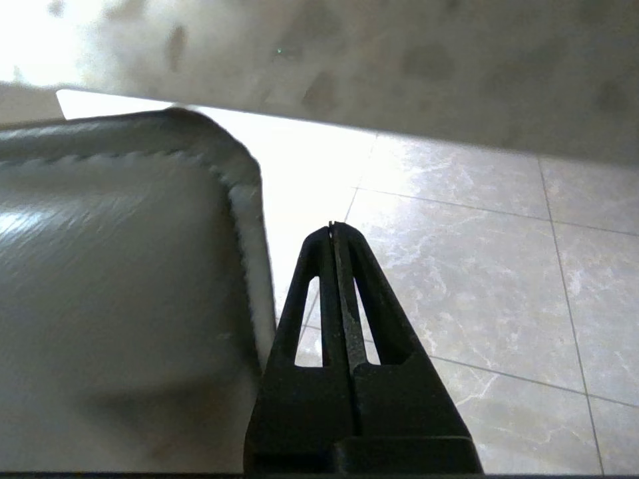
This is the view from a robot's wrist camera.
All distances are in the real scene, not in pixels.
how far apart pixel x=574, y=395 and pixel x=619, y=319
22.6cm.
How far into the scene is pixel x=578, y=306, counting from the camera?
95.0cm.
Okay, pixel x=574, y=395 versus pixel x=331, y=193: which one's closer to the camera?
Pixel x=574, y=395.
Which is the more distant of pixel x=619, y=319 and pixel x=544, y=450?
Pixel x=619, y=319.
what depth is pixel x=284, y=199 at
119.0cm.
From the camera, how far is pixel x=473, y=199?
118.1cm.
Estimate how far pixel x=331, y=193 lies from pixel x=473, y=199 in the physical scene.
38.2cm.
